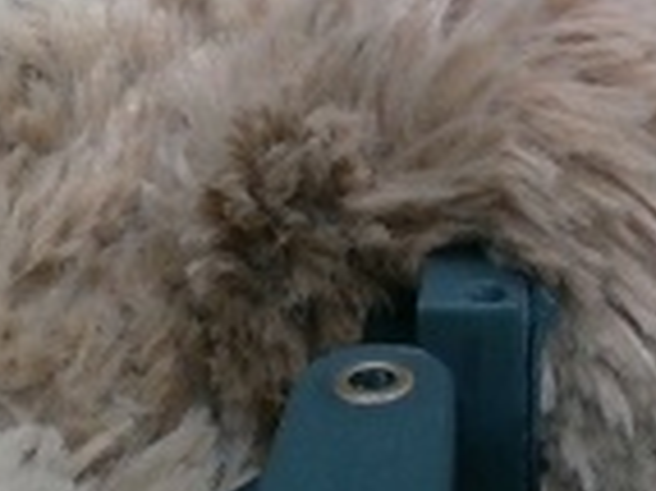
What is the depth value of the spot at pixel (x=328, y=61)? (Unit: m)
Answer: 0.093 m
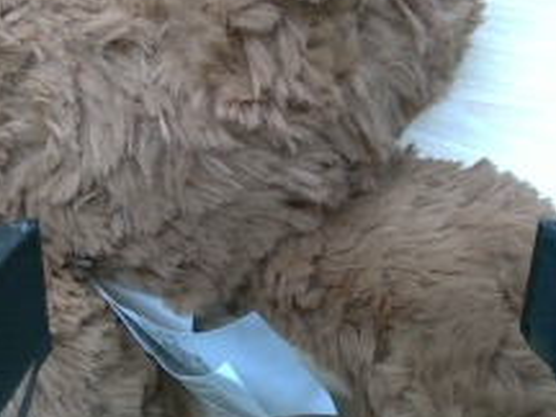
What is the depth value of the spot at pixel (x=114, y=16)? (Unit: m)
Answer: 0.109 m
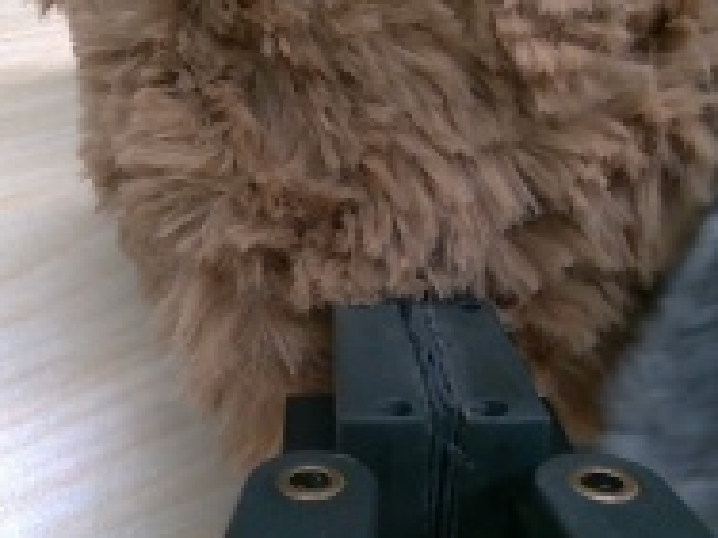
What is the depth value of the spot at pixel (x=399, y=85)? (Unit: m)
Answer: 0.112 m
